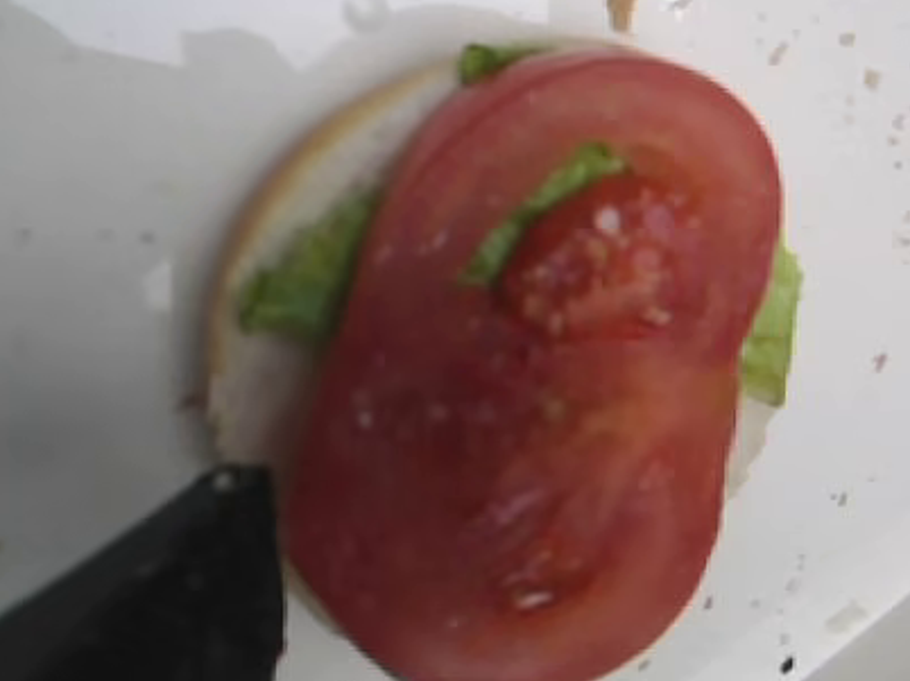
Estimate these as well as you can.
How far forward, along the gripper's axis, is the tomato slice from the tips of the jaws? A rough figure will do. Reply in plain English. Looks like 3 cm.
